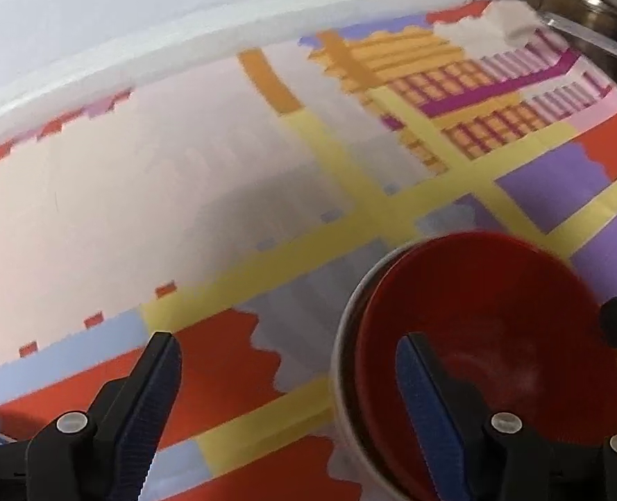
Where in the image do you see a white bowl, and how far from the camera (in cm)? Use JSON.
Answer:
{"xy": [348, 384], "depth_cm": 14.7}

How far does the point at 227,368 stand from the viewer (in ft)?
0.726

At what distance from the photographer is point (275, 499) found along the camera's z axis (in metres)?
0.183

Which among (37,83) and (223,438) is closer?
(223,438)

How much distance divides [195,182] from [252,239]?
65 mm

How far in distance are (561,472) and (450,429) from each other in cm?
2.6

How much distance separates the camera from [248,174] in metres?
0.299

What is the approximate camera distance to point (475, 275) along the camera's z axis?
0.183 meters

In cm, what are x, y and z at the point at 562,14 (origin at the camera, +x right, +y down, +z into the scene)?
(30.5, -27.2, 38.2)

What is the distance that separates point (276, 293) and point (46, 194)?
19.5 cm

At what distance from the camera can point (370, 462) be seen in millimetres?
131

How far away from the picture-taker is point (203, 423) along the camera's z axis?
0.203 metres

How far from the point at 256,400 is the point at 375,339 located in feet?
0.290

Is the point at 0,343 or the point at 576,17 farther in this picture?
the point at 576,17

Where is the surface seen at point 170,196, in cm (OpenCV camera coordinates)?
(-9.6, -3.8, 28.6)

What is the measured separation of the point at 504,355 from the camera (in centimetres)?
19.0

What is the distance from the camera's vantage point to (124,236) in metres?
0.265

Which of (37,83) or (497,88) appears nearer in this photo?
(37,83)
